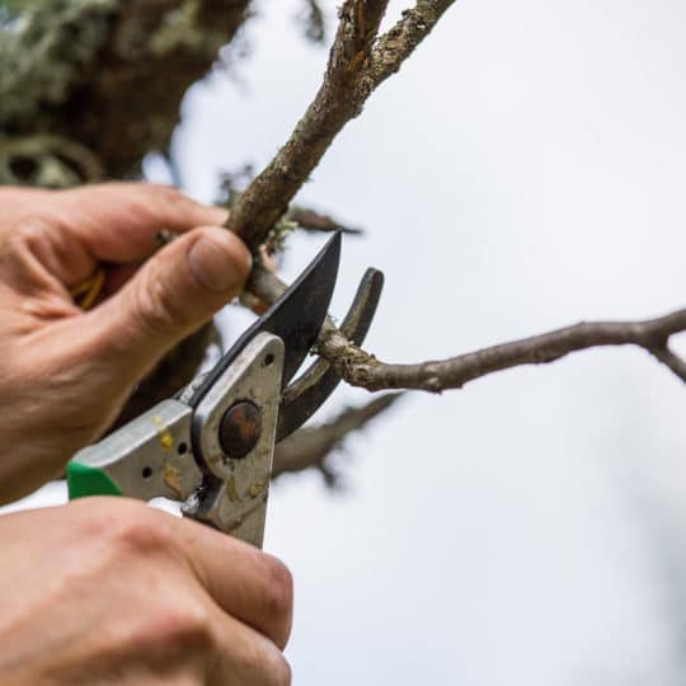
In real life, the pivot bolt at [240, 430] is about 1.8 cm long.
